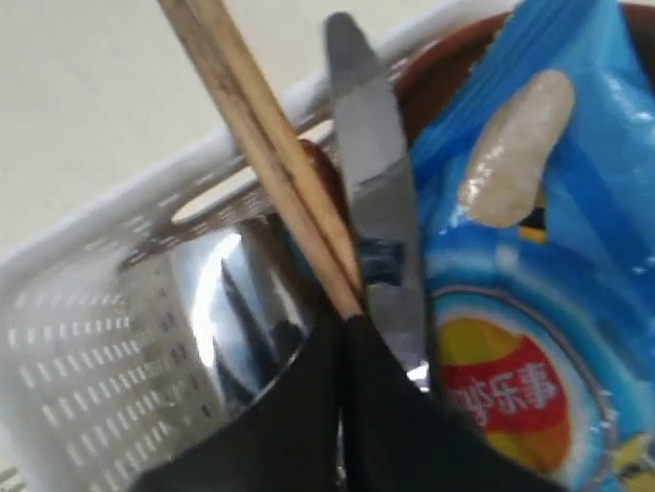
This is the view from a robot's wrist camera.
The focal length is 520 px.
Q: Let me check the distance from the point at (421,140) to the steel cup near (231,308).
A: The steel cup near (231,308) lies at a distance from the point at (421,140) of about 6.2 cm.
Q: Find the distance between the point at (74,276) and the camera.
A: The point at (74,276) appears at a camera distance of 12.8 cm.
Q: What distance is the point at (593,476) from the camera at?
A: The camera sees the point at (593,476) at a depth of 11.1 cm.
Q: depth from camera for the point at (549,280)
A: The z-distance from the camera to the point at (549,280) is 10.4 cm.
Q: Which is further off, the steel cup near (231,308) or the point at (517,55)?
A: Comparing the point at (517,55) and the steel cup near (231,308), the more distant object is the steel cup near (231,308).
Q: From this vantage point, how far off is the point at (34,282)?
A: The camera's distance to the point at (34,282) comes out to 11.5 cm.
Q: Is the point at (596,472) more than 30 cm from where the picture was taken? Write 1 for yes and 0 for no.
A: 0
